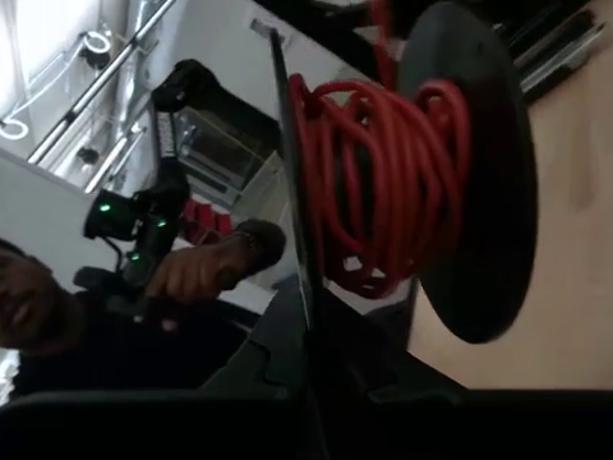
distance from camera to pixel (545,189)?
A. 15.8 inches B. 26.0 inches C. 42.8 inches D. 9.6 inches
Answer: A
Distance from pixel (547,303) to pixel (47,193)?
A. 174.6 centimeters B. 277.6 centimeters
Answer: B
